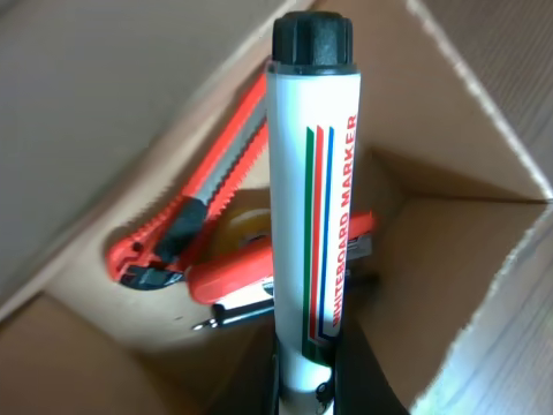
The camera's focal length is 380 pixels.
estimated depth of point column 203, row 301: 175 mm.
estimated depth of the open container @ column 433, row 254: 193 mm.
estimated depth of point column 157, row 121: 112 mm.
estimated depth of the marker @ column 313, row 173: 64 mm.
